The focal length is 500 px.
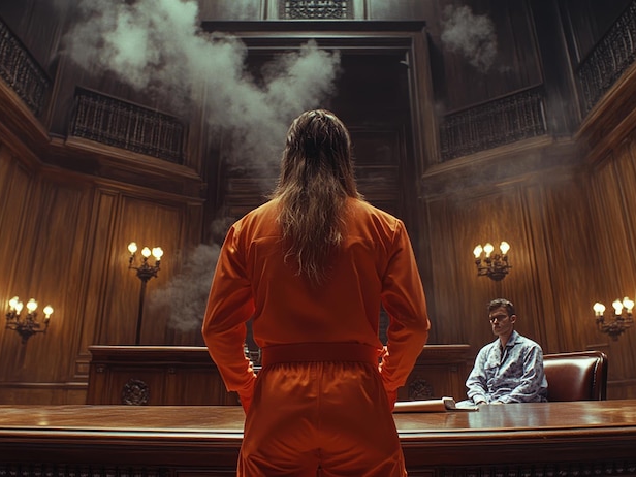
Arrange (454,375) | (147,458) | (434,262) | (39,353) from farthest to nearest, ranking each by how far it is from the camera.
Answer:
(434,262) → (39,353) → (454,375) → (147,458)

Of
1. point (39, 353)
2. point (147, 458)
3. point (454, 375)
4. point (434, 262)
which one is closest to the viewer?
point (147, 458)

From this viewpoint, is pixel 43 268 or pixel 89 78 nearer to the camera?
pixel 43 268

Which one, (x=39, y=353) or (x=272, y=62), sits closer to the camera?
(x=39, y=353)

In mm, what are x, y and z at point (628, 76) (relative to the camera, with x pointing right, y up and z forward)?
(3199, 1666, 5124)

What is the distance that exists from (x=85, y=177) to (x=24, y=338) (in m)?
2.23

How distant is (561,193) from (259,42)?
16.6ft

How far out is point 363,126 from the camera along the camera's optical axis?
8525 mm

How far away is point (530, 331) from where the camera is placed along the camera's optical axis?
6.23 meters

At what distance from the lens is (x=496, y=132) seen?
715 cm

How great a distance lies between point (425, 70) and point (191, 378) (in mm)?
5867

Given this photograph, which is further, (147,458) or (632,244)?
(632,244)

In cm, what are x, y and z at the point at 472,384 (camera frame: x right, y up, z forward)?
(104, -99, 336)

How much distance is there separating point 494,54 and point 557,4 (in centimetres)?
104

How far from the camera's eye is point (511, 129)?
7.06 meters

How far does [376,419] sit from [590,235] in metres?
5.98

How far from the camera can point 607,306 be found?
5.71 metres

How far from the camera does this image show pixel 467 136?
7387mm

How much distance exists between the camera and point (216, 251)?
725 centimetres

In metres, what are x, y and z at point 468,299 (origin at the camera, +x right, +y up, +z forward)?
(2.01, -0.82, 6.65)

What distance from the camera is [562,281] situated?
20.2ft

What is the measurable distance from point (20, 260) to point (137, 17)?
4152 mm

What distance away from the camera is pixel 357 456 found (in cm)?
107
